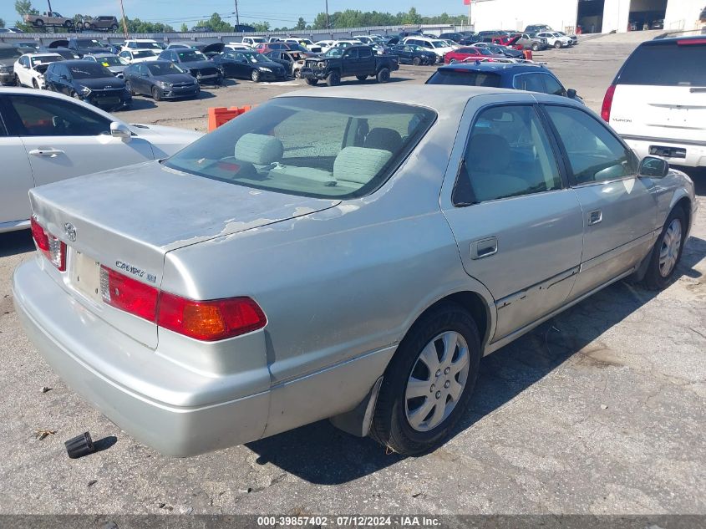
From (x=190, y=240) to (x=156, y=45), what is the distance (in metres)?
40.5

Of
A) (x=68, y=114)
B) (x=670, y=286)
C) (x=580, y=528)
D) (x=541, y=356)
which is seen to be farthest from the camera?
(x=68, y=114)

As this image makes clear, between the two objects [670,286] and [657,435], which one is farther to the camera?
[670,286]

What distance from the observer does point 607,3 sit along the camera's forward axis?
73.4 metres

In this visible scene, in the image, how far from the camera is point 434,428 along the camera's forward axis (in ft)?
10.0

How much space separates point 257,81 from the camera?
31.1m

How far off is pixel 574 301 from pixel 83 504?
2.97 m

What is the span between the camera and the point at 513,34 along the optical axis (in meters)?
56.6

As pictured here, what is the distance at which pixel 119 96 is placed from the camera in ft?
64.1

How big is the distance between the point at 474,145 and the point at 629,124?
18.9 feet

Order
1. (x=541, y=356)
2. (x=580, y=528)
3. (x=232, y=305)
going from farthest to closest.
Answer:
(x=541, y=356) → (x=580, y=528) → (x=232, y=305)

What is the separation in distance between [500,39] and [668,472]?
2231 inches

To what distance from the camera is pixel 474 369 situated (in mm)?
3215

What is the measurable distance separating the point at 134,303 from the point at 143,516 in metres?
0.92

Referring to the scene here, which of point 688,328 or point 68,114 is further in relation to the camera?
point 68,114

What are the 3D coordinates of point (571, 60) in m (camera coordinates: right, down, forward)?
(15.16, -14.12, 43.66)

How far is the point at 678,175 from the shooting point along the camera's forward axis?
197 inches

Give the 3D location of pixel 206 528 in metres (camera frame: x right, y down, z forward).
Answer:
(-0.59, 1.07, 2.55)

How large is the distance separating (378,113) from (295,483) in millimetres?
1871

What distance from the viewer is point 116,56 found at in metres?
30.3

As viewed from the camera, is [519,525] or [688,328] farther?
[688,328]

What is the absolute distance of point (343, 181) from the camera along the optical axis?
2.88 m

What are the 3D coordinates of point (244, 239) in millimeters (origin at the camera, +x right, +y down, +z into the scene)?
(-398, -92, 2309)
